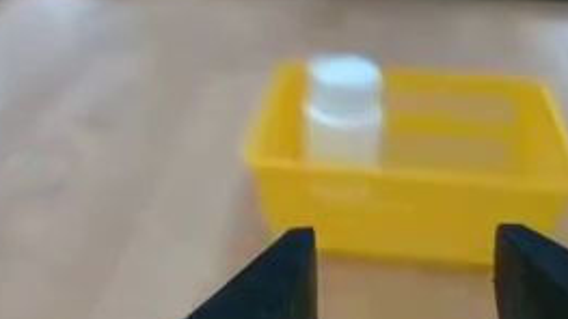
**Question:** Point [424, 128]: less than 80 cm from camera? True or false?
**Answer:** True

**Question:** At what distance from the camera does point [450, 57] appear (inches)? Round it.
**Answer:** Around 22 in

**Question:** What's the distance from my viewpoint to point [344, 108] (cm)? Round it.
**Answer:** Around 34 cm

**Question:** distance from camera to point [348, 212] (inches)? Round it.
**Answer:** Around 13 in

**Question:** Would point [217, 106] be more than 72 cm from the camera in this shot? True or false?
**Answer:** False

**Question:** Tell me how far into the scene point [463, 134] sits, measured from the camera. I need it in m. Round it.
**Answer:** Around 0.39 m

